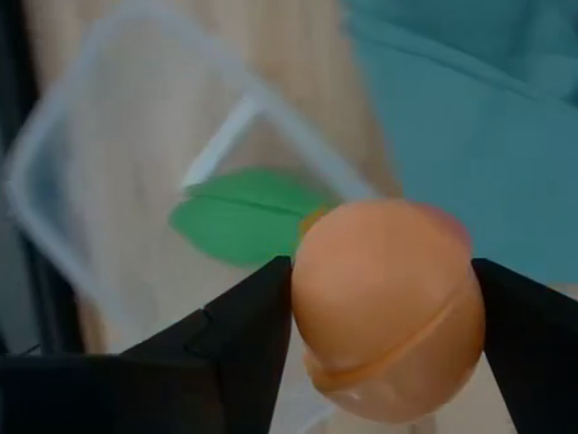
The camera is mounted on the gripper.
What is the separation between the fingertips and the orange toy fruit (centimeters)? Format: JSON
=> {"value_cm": 2.6}
